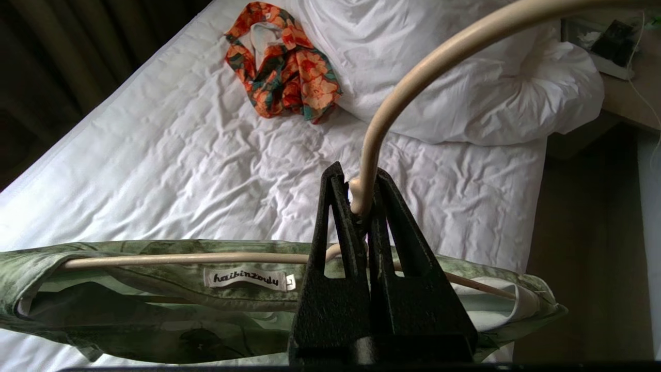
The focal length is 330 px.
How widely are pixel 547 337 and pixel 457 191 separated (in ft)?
3.121

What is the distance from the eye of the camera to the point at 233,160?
2.751 feet

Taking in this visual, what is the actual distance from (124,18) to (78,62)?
28.0 cm

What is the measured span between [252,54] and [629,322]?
1.590 m

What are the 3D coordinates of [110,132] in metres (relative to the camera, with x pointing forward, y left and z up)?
(0.835, 0.560, 0.140)

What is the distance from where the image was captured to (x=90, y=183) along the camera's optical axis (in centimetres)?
76.6

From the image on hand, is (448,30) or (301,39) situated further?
(301,39)

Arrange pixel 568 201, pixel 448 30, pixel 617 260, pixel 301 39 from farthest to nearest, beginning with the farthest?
pixel 568 201, pixel 617 260, pixel 301 39, pixel 448 30

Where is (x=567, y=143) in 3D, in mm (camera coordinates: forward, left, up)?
(1528, -1097, 205)

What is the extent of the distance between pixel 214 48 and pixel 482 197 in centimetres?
88.6

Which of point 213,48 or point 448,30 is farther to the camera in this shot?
point 213,48

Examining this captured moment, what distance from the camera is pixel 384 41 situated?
2.651ft

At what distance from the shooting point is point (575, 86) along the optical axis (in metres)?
0.924

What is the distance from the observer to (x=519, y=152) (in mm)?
950

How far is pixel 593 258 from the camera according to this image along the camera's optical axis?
1487 mm

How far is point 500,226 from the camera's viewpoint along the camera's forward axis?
82.7 centimetres

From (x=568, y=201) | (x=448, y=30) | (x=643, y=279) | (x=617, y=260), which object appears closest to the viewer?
(x=448, y=30)

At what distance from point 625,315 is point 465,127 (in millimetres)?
1035

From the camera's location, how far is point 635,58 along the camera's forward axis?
1372 millimetres

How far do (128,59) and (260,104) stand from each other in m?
1.077

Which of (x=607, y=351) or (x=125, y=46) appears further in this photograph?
(x=125, y=46)

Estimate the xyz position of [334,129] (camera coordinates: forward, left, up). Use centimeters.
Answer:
(92.5, -0.7, 16.2)

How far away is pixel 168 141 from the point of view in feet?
2.772
